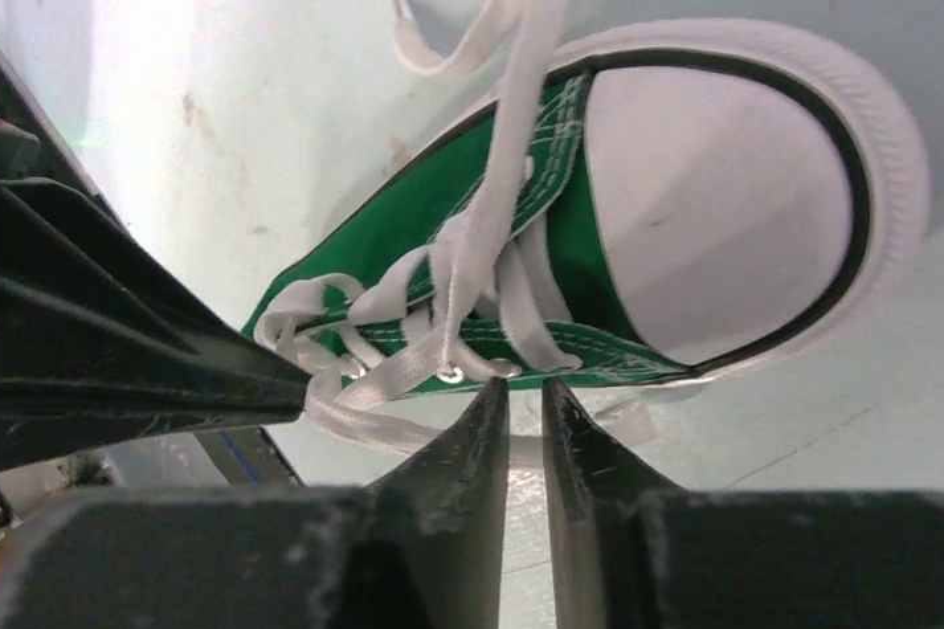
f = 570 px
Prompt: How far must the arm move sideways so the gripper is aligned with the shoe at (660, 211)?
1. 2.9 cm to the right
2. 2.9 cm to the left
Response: 1

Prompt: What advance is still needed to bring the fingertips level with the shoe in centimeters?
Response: 1.3 cm

